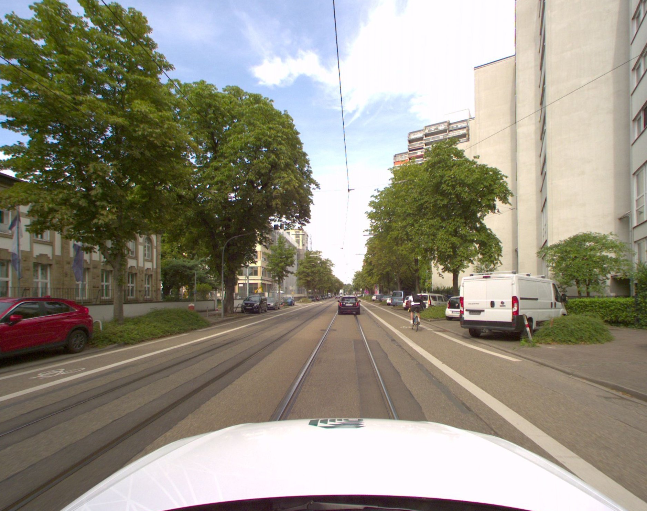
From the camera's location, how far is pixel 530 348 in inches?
352

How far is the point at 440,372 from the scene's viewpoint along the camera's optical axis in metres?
6.28

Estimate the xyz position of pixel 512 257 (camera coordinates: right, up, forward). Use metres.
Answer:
(19.32, -0.32, 33.74)

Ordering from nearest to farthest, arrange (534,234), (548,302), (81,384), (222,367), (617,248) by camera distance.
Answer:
(81,384) < (222,367) < (548,302) < (617,248) < (534,234)

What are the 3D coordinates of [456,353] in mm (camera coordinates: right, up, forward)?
(3526, -2574, 8518)

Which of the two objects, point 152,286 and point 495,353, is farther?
point 152,286

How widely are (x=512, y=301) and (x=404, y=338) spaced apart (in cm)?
368

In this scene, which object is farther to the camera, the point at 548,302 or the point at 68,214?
the point at 548,302

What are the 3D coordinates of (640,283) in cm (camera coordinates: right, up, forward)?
(1285, -115, 1314)

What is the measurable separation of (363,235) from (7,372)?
34.1 meters

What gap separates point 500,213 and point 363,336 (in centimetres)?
2251

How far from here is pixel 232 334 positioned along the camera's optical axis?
44.1 ft

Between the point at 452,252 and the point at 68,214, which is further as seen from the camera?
the point at 452,252

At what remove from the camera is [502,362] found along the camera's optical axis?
289 inches

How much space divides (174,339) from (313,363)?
24.6 ft

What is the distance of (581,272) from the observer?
16.7m

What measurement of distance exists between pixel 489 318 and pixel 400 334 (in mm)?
3310

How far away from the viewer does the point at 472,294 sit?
11593mm

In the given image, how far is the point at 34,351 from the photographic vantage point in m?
8.46

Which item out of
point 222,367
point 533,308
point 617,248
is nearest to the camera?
point 222,367

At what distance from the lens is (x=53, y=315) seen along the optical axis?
30.2 feet

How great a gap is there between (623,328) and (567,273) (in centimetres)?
494

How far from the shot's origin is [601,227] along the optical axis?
20245mm
